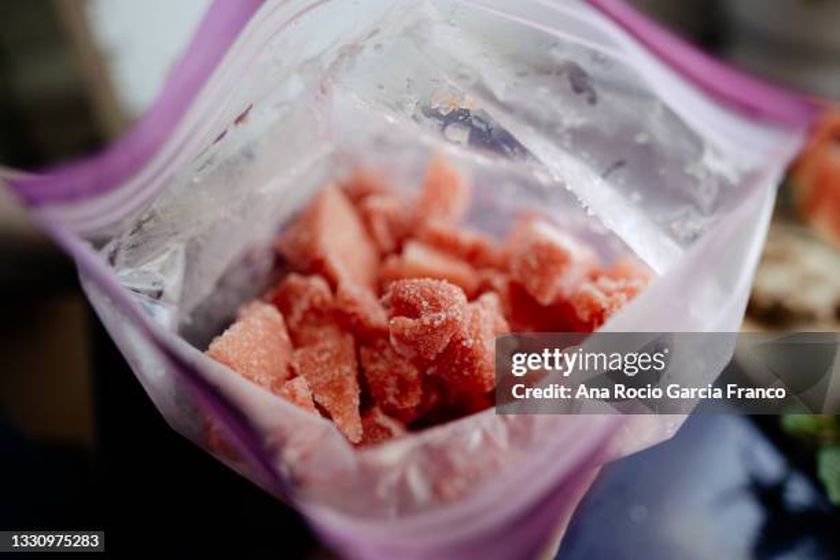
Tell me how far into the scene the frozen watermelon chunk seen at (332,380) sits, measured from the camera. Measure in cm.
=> 34.2 centimetres
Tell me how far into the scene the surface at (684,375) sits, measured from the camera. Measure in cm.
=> 32.8 centimetres
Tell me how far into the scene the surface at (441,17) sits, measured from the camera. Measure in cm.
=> 35.5 centimetres
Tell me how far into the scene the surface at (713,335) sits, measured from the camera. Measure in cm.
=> 32.7 centimetres
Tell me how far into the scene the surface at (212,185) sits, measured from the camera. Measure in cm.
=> 37.1 centimetres
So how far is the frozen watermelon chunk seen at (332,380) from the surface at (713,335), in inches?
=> 4.4 inches
